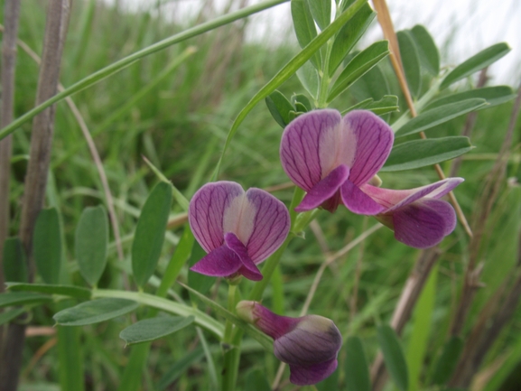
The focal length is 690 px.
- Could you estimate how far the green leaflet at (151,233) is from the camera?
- roughly 12.2 centimeters
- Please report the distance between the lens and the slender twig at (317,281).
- roughly 15.6 centimeters
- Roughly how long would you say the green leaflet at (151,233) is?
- roughly 1.9 centimeters
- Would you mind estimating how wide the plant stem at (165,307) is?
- roughly 0.2 centimeters
